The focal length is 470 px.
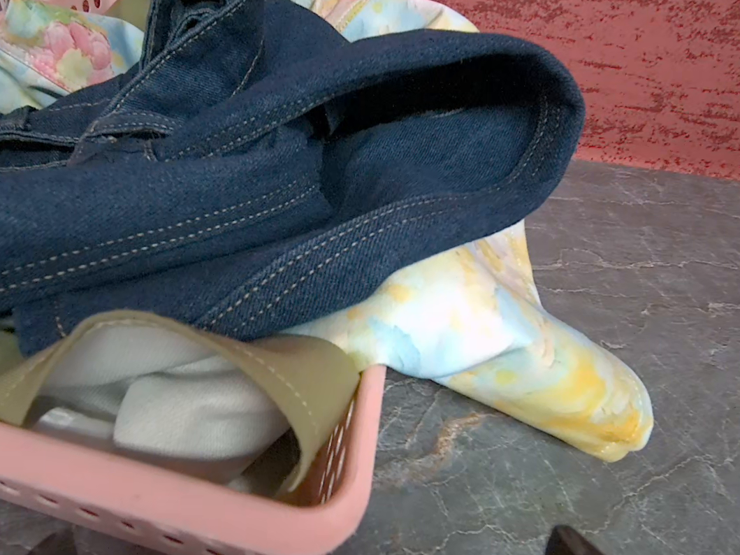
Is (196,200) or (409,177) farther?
(409,177)

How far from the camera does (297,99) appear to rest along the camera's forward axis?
17.8 centimetres

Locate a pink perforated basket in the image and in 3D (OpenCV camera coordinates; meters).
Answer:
(77, 456), at (-0.066, 0.038, 0.099)

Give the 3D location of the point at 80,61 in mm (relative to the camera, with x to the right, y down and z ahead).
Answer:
(-169, -117, 256)

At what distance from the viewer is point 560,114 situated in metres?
0.193

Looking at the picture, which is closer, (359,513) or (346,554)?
(359,513)

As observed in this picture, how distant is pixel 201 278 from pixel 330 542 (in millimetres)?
75

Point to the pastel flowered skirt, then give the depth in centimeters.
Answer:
[479, 319], 15.8 centimeters

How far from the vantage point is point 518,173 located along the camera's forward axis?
0.621 feet

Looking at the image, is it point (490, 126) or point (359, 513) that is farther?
point (490, 126)

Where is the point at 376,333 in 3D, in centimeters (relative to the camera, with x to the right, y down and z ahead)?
(0.1, 1.5, 13.4)

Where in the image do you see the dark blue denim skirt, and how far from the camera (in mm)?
(152, 189), 138 mm

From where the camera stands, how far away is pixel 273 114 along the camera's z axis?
0.176 metres

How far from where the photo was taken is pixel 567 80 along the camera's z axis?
7.37 inches

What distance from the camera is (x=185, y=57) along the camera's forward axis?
0.203m

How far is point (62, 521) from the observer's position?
6.33 inches

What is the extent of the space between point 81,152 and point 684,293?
364 mm

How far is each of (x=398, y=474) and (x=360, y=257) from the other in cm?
10.9

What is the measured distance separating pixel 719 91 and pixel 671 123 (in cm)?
3.8

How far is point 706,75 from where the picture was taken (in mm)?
440
